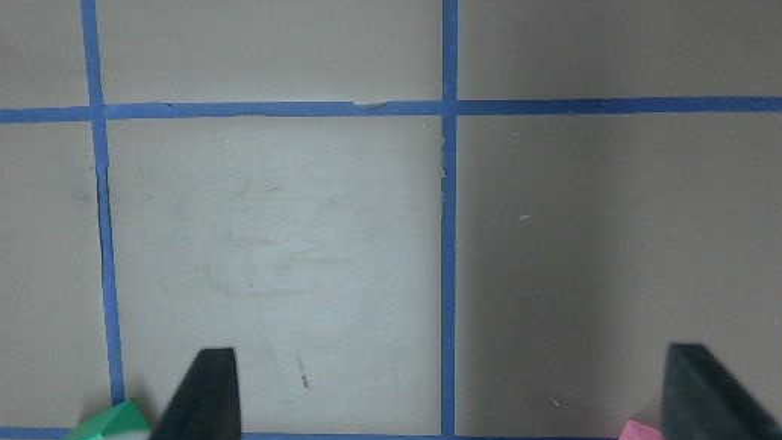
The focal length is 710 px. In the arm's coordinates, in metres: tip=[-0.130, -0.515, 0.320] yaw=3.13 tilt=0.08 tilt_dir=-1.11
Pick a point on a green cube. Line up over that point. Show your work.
Green cube: at (121, 419)
Going straight down, the gripper lands at: (444, 180)
Error right in the picture ≈ -0.228 m
Error up in the picture ≈ -0.167 m
Picture right, in the arm's axes = (cos(yaw), sin(yaw)) = (cos(3.13), sin(3.13)) = (-1.000, 0.012)
Picture up, in the arm's axes = (-sin(yaw), cos(yaw)) = (-0.012, -1.000)
Move = error right × picture right + error up × picture up = -0.228 × (-1.000, 0.012) + (-0.167) × (-0.012, -1.000) = (0.230, 0.164) m
Target = tip + move = (-0.130, -0.515) + (0.230, 0.164) = (0.100, -0.351) m
Length of the move = √(0.230² + 0.164²) = 0.282 m
Lined up before moving (within 0.02 m)? 0.282 ≥ 0.02, so no
